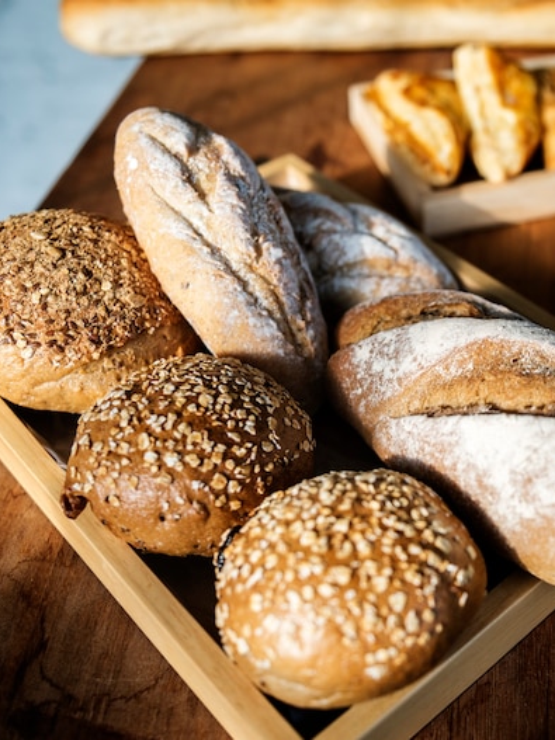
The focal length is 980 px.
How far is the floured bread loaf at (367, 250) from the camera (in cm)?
55.1
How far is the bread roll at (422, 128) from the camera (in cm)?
69.0
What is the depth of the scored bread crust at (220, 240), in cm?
49.1
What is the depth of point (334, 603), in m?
0.37
